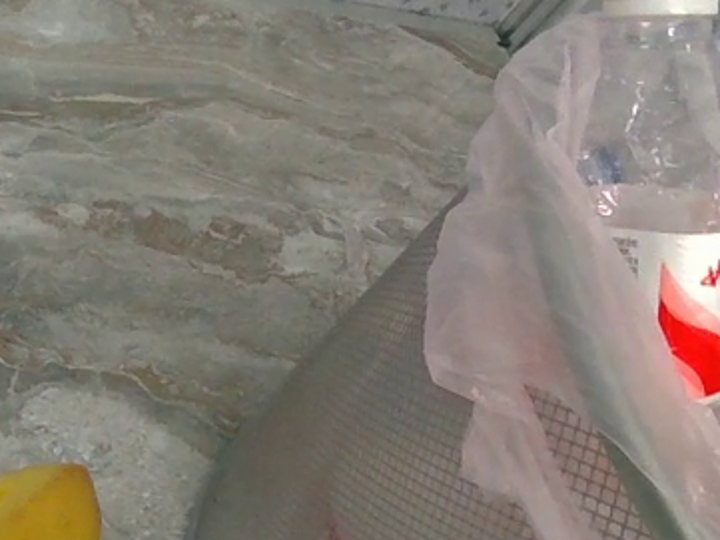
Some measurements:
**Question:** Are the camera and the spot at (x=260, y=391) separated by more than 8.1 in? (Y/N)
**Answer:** Y

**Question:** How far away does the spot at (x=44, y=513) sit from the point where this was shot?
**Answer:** 3.4 in

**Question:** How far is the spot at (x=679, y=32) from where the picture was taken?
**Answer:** 7.8 in

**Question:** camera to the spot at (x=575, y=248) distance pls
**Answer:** 6.6 in

